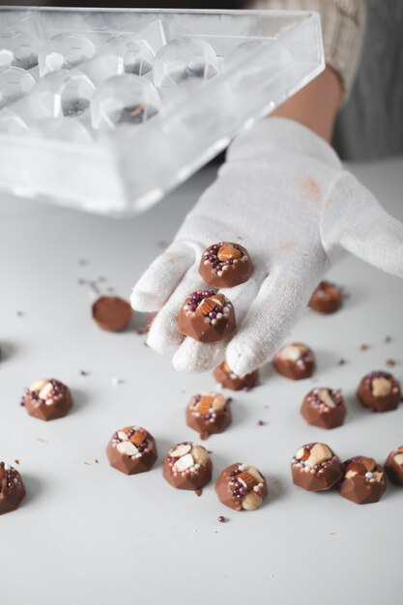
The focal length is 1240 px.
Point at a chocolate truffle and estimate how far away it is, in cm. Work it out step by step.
Pixel: (207, 316)
Opposite edges: (178, 315), (234, 318)
Apparent size = sqrt((234 - 178)**2 + (318 - 315)**2) = 56 px
True size ~ 2.9 cm
Distance = focal length * true size / apparent size = 1240 * 2.9 / 56 = 64.2 cm
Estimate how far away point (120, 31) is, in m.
0.689
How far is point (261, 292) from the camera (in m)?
0.673
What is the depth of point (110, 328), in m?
0.782
